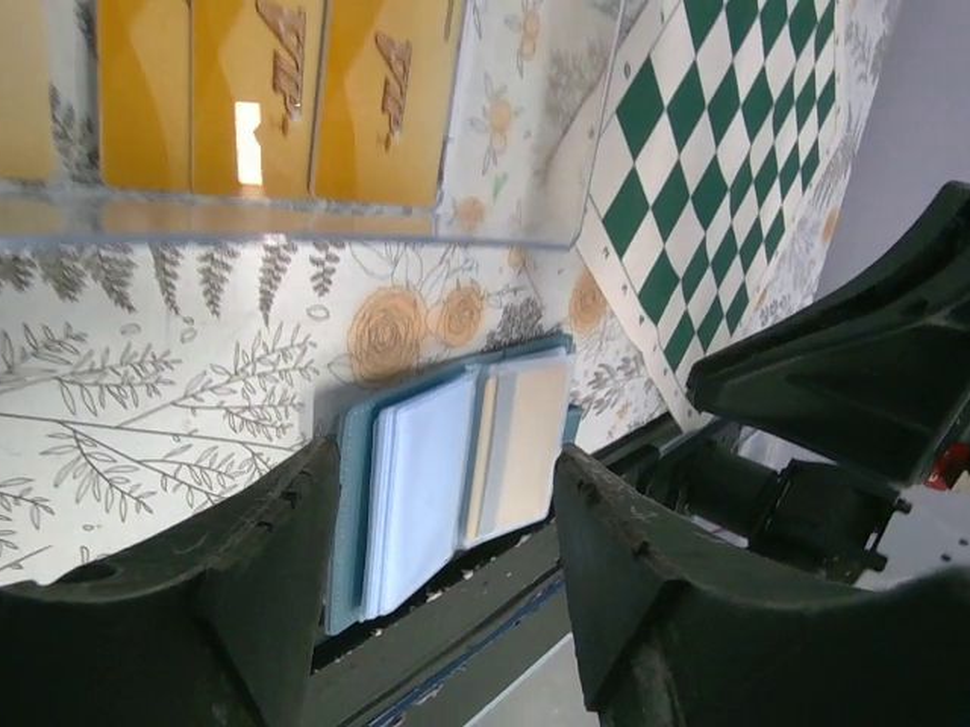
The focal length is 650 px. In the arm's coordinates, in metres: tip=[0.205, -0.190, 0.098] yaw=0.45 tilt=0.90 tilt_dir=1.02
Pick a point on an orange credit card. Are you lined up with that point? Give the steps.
Orange credit card: pixel (258, 38)
Where the gripper would land, going straight down: (239, 348)
Gap right in the image ≈ 0.014 m
Gap up in the image ≈ 0.087 m
Image right, in the arm's axes = (cos(yaw), sin(yaw)) = (cos(0.45), sin(0.45)) = (0.900, 0.435)
Image up, in the arm's axes = (-sin(yaw), cos(yaw)) = (-0.435, 0.900)
Move = gap right × image right + gap up × image up = 0.014 × (0.900, 0.435) + 0.087 × (-0.435, 0.900) = (-0.025, 0.084) m
Goal = tip + move = (0.205, -0.190) + (-0.025, 0.084) = (0.180, -0.106) m
Length of the move = √((-0.025)² + 0.084²) = 0.088 m
Lined up (within 0.02 m)? 0.088 ≥ 0.02, so no
